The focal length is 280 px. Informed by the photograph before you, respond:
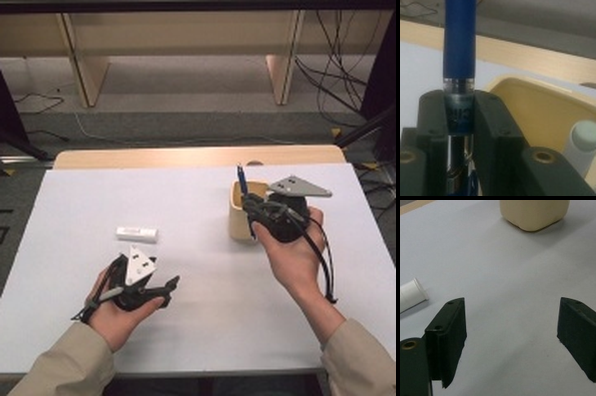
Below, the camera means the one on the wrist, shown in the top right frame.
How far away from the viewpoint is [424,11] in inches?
75.60

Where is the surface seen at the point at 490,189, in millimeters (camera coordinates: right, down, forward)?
(-2, 23, 72)

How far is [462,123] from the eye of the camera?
0.275 feet

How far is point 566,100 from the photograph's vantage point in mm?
205

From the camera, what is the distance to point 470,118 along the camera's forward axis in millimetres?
85

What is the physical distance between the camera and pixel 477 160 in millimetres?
82

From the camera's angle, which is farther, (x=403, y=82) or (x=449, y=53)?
(x=403, y=82)

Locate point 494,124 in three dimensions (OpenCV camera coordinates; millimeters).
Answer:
(-1, 7, 74)

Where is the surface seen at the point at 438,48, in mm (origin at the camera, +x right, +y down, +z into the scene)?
(-103, -86, 469)

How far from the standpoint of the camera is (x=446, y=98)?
0.08m

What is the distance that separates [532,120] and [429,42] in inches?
12.50

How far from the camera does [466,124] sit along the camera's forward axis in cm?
8.4

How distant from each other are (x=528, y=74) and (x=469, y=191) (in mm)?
318

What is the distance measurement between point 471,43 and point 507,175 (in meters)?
0.04

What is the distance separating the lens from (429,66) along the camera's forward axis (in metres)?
0.40

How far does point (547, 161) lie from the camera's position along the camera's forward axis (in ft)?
0.23

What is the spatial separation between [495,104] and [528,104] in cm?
13.6

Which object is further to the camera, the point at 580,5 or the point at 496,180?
the point at 580,5

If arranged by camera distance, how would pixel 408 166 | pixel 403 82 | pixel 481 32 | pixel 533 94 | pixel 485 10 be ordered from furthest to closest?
pixel 485 10 > pixel 481 32 > pixel 403 82 > pixel 533 94 > pixel 408 166

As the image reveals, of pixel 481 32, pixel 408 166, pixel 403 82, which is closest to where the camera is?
pixel 408 166

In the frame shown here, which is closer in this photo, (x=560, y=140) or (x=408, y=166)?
(x=408, y=166)

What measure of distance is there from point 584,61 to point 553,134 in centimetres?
27.1

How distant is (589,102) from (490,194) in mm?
141
